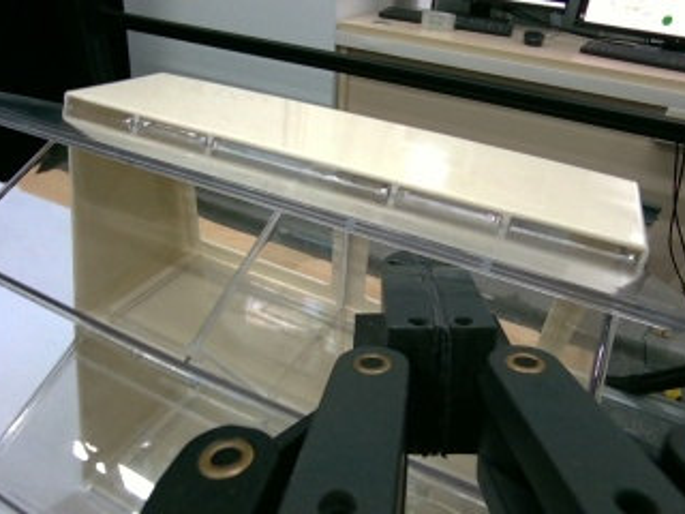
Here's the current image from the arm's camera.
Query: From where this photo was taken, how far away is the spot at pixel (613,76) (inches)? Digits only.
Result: 43.9
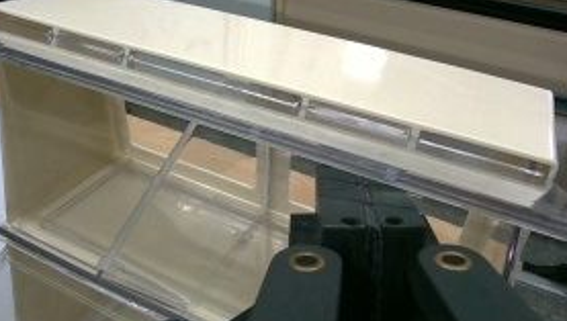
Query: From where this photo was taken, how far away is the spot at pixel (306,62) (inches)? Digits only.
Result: 7.6
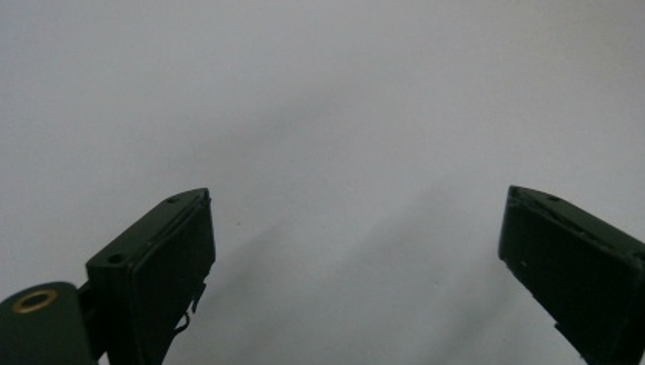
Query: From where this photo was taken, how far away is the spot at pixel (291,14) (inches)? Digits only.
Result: 7.4
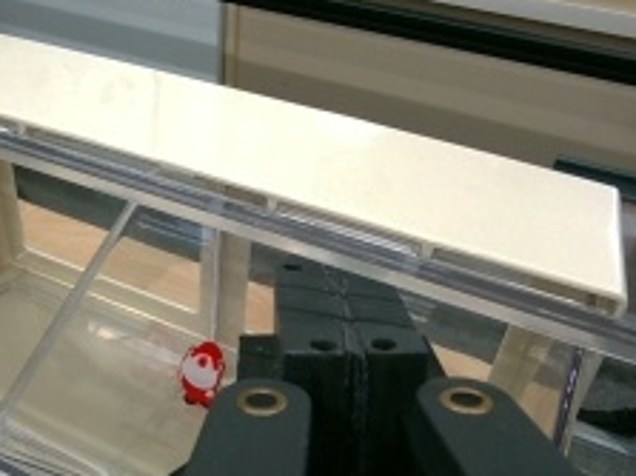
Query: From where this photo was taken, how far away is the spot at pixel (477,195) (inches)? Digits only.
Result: 7.1
